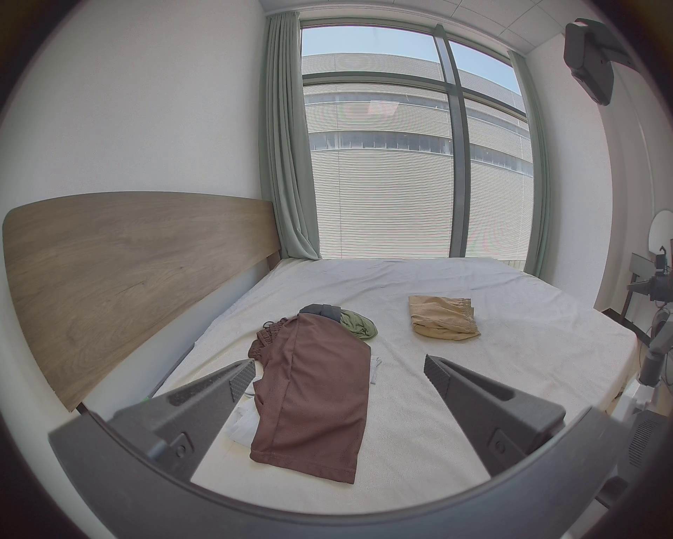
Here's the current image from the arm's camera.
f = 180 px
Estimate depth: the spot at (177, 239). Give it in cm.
Measured from the camera, the spot at (177, 239) is 47.9 cm away.
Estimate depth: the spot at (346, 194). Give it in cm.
Measured from the camera, the spot at (346, 194) is 144.4 cm away.
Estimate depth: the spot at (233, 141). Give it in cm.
Measured from the camera, the spot at (233, 141) is 82.4 cm away.
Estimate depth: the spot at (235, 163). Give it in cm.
Measured from the camera, the spot at (235, 163) is 86.2 cm away.
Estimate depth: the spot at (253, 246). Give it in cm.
Measured from the camera, the spot at (253, 246) is 102.6 cm away.
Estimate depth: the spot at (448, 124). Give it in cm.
Measured from the camera, the spot at (448, 124) is 125.1 cm away.
